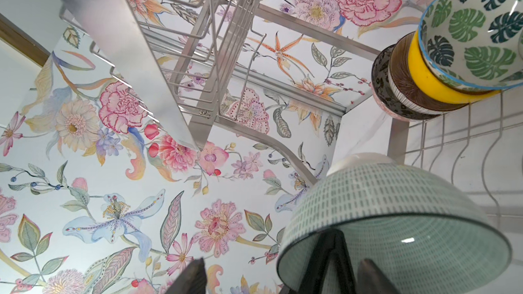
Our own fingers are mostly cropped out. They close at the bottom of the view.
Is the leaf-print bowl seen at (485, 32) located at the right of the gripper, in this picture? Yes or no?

yes

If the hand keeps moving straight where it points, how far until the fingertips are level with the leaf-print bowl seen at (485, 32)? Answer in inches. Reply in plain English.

The along-axis distance from the fingertips to the leaf-print bowl seen at (485, 32) works out to 9.9 inches.

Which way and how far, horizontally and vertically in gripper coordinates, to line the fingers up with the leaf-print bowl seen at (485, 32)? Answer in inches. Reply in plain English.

To line the gripper up with the leaf-print bowl seen at (485, 32) in its own frame, it should move 9.4 inches right and 2.1 inches up.

